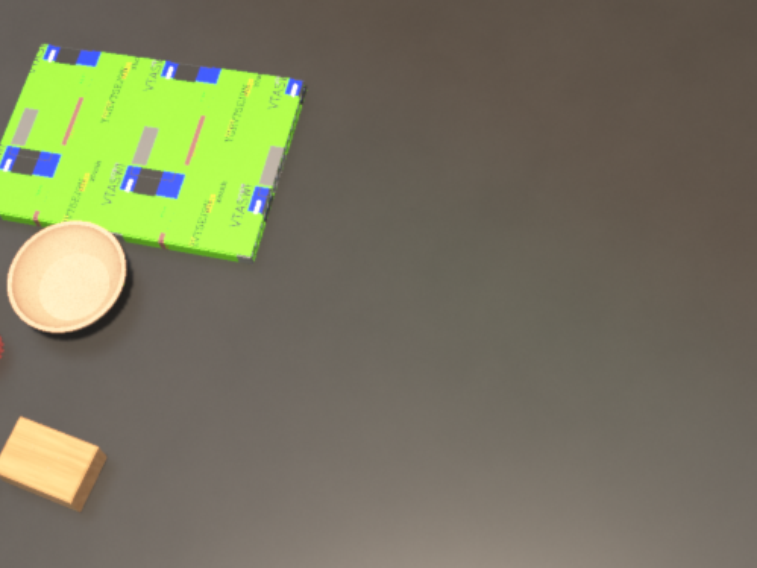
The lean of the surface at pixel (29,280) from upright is 43 degrees.
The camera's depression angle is 64 degrees.
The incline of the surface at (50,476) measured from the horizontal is 0 degrees.
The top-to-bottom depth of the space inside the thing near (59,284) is 1.8 cm.
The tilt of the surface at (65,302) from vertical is 90 degrees.
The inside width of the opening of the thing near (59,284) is 7.8 cm.
